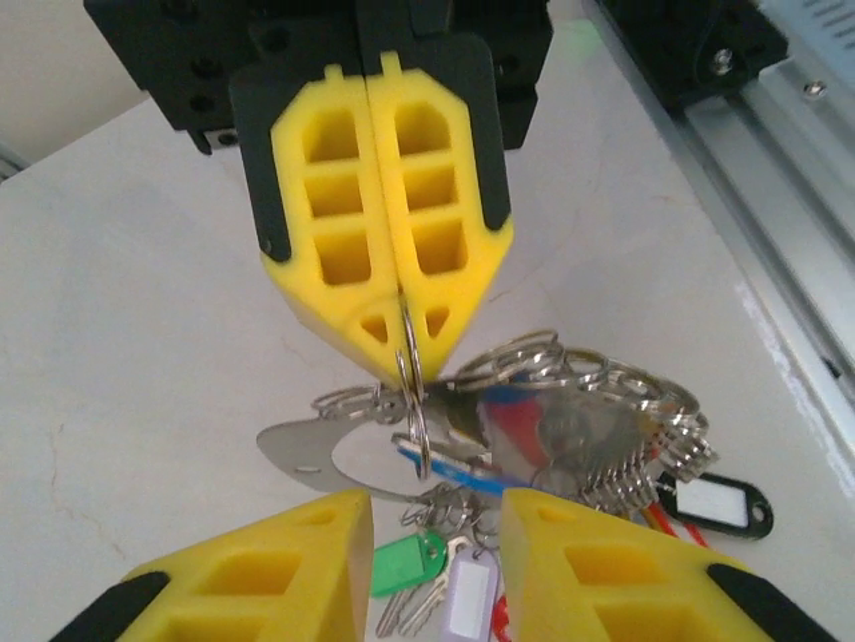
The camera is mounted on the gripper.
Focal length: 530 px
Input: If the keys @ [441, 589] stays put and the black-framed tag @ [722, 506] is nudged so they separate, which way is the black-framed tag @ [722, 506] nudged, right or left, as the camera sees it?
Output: Right.
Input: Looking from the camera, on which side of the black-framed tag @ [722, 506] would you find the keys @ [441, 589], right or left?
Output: Left.
